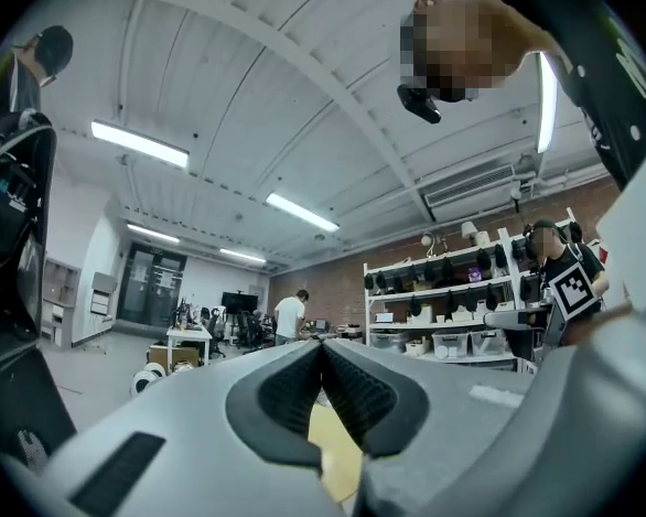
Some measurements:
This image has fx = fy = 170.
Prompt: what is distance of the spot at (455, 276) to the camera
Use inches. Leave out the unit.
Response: 84.9

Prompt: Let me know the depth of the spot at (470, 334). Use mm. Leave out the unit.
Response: 1490

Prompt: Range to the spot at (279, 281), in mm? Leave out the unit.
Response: 5944

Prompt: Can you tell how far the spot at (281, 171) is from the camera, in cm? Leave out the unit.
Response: 204.2

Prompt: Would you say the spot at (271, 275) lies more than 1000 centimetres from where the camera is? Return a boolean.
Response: false

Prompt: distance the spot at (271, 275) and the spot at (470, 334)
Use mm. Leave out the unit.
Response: 5948

